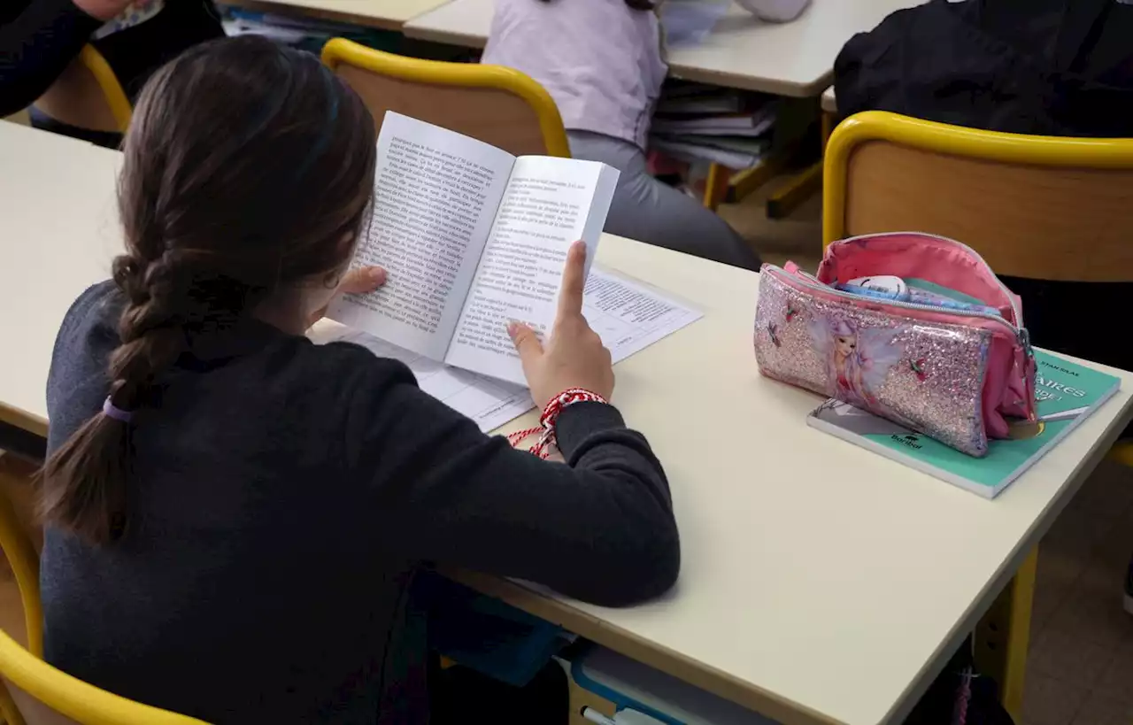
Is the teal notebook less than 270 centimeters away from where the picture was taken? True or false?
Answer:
true
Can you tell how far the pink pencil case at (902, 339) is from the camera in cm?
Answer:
118
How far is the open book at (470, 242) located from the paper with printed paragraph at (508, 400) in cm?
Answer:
13
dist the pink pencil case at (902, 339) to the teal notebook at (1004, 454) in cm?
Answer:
11
